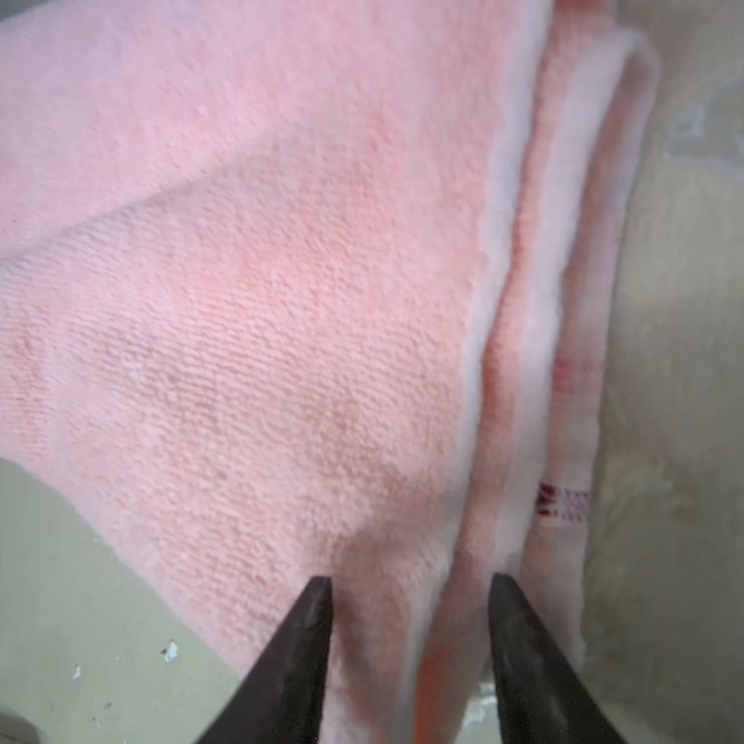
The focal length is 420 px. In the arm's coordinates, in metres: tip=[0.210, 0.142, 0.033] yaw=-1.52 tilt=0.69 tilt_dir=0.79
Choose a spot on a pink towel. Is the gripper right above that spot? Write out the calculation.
Pink towel: at (258, 301)
Where the gripper would land: (406, 605)
Error right in the picture ≈ -0.039 m
Error up in the picture ≈ 0.066 m
Picture right, in the arm's axes = (cos(yaw), sin(yaw)) = (cos(-1.52), sin(-1.52)) = (0.051, -0.999)
Picture up, in the arm's axes = (-sin(yaw), cos(yaw)) = (0.999, 0.051)
Move = error right × picture right + error up × picture up = -0.039 × (0.051, -0.999) + 0.066 × (0.999, 0.051) = (0.064, 0.042) m
Target = tip + move = (0.210, 0.142) + (0.064, 0.042) = (0.274, 0.184) m
Length of the move = √(0.064² + 0.042²) = 0.077 m
Lined up (within 0.02 m)? 0.077 ≥ 0.02, so no
